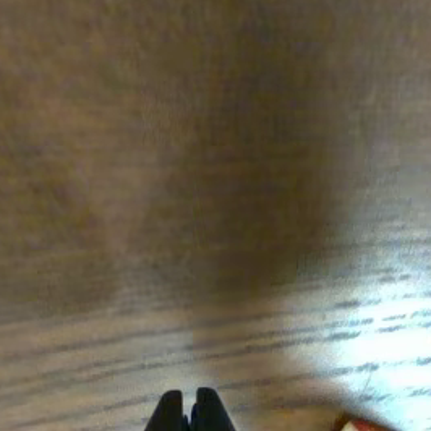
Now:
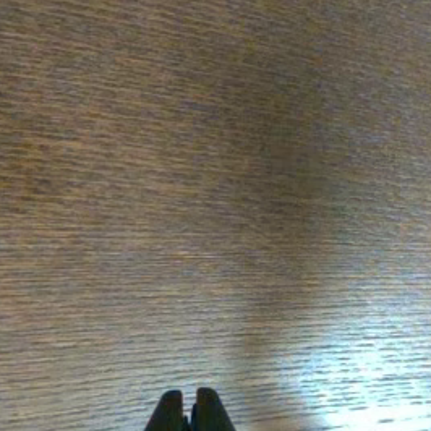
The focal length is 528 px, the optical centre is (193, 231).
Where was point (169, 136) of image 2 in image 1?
out of view
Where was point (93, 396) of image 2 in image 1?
out of view
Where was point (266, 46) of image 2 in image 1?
out of view
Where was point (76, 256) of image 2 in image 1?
out of view
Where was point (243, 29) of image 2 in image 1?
out of view
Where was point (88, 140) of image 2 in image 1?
out of view
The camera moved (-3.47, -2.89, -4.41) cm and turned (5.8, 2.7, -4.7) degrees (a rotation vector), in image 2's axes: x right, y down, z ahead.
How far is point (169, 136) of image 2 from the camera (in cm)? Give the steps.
Same point in image 1: out of view, so can't triangulate
Depth: about 13.2 cm
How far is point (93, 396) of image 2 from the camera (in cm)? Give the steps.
Same point in image 1: out of view, so can't triangulate
Depth: about 13.8 cm
